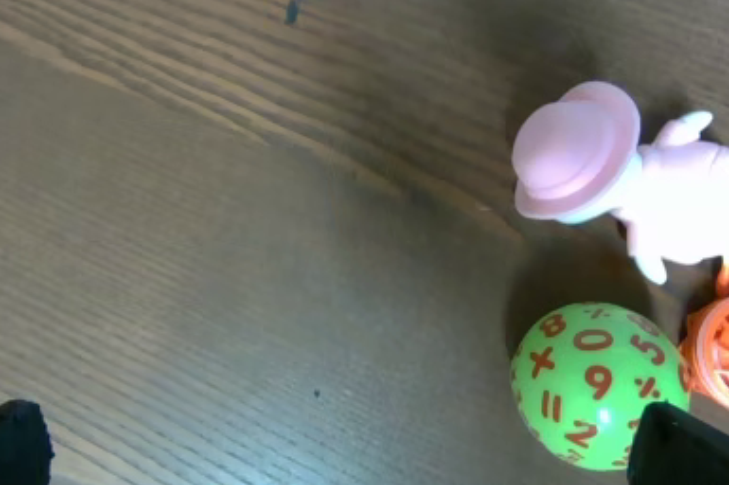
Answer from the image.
<question>How far from the tips of my gripper is the pink toy at (684, 192)? Use cm. Use a full sentence.</question>
<answer>Measured at the fingertips, my distance to the pink toy at (684, 192) is 22.7 cm.</answer>
<question>Going 7 cm along the direction the fingers point: short of the green numbered ball at (595, 360) still?</question>
<answer>yes</answer>
<question>Which direction, left or right, aligns the end effector with the green numbered ball at (595, 360)? Use a full sentence.</question>
<answer>The green numbered ball at (595, 360) lies to the gripper's right.</answer>
